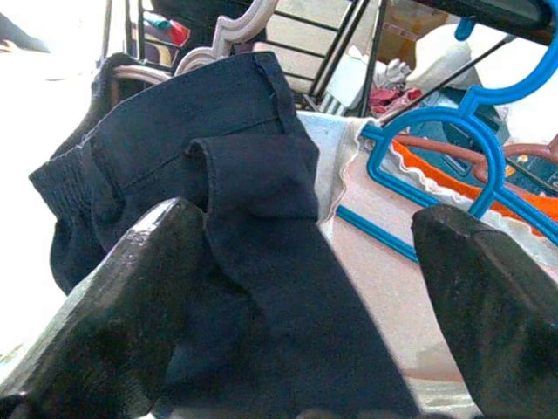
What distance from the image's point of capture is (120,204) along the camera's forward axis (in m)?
0.152

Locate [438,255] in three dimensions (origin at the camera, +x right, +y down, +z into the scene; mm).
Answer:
(39, 13, 86)

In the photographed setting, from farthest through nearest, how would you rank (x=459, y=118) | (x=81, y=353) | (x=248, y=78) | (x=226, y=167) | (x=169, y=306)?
(x=459, y=118)
(x=248, y=78)
(x=226, y=167)
(x=169, y=306)
(x=81, y=353)

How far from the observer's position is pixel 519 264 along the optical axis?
68 mm

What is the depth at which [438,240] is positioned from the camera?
85 mm

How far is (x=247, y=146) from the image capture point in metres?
0.140

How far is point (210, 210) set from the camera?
0.419 feet

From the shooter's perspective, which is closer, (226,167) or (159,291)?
(159,291)

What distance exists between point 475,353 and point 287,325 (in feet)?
0.237

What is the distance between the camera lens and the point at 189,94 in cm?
14.8

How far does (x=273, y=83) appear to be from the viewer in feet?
0.553

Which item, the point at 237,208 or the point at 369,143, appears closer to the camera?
the point at 237,208

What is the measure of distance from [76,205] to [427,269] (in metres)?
0.144

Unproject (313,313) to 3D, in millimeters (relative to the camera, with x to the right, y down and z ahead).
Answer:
(14, 42, 134)

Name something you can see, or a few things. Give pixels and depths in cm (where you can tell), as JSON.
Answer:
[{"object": "blue hanger", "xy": [493, 155]}, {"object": "navy cloth", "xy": [253, 263], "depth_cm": 13.8}]

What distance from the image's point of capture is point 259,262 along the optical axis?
0.139 metres

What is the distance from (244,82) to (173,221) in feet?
0.325
